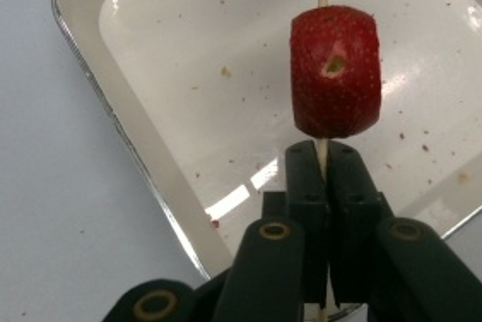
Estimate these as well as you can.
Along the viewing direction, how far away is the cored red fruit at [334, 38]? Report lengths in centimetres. 7.4 cm
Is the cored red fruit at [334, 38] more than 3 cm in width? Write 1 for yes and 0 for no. 0
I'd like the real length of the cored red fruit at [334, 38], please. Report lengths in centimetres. 2.7 cm
